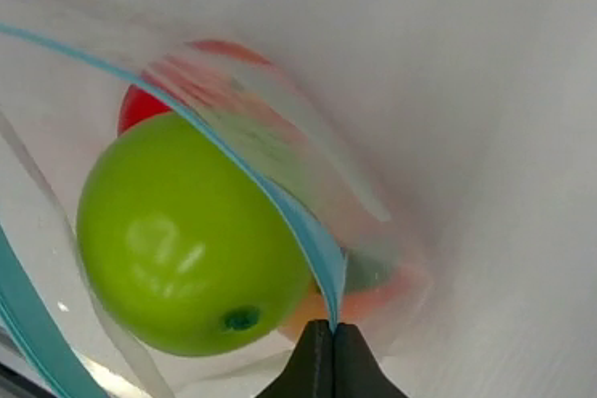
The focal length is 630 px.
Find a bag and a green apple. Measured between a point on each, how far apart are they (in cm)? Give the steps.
Bag: at (21, 79), depth ≈ 33.5 cm
Green apple: at (193, 259), depth ≈ 17.7 cm
Difference across the image ≈ 16.1 cm
Depth difference = 33.5 - 17.7 = 15.8 cm
Straight-line distance = sqrt(difference across the image^2 + depth difference^2) = sqrt(16.1^2 + 15.8^2) = 22.6 cm
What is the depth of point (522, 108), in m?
0.312
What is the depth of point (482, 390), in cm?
31.2
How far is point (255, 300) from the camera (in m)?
0.191
